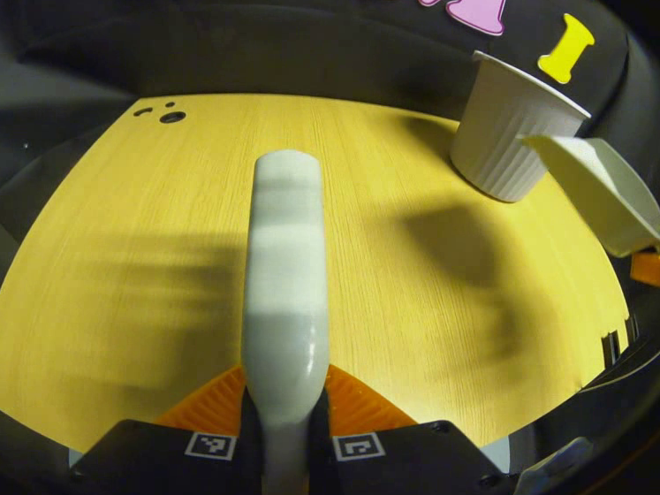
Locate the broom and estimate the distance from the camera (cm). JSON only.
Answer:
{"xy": [284, 266], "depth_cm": 11.5}

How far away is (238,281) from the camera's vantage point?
0.268 m

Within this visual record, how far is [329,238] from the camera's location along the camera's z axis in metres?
0.325

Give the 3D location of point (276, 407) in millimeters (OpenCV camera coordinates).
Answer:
(-18, 72, 93)

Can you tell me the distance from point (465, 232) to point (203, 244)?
342 mm

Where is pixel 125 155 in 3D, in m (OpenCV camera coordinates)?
(-0.338, -0.178, 0.361)

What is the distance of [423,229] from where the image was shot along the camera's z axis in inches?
14.16

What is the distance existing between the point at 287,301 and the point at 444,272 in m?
0.262

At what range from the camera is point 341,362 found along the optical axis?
0.773 feet

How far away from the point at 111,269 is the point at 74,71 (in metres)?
0.587

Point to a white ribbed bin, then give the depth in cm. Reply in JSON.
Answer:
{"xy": [507, 139], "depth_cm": 35.2}

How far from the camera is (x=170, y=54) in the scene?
1.256 ft

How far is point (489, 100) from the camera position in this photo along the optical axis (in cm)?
34.1

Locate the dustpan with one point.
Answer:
(600, 186)

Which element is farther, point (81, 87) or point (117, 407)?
point (81, 87)

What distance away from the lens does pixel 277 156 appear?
5.46 inches

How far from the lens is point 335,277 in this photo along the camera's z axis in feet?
0.958

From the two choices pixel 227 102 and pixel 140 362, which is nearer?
pixel 140 362

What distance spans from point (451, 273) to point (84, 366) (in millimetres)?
415

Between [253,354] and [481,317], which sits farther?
[481,317]
